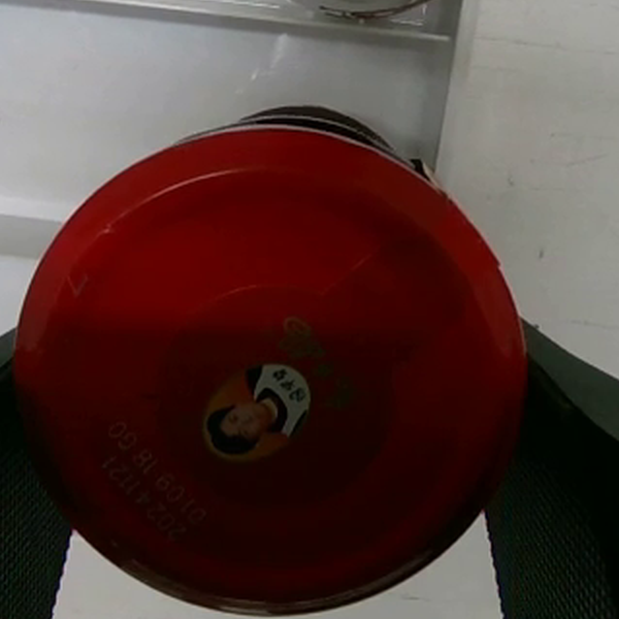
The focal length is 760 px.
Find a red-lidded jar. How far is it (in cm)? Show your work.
Location: (272, 346)
Endpoints: (48, 482), (494, 259)
Size in pixels = √((494 − 48)² + (482 − 259)²) = 499 px
True size ≈ 6.7 cm
Distance from the camera = focal length × true size / size in pixels = 760 × 6.7 / 499 = 10.2 cm
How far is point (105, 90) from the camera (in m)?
0.245
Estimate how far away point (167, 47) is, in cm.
24.0
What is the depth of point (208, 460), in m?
0.100
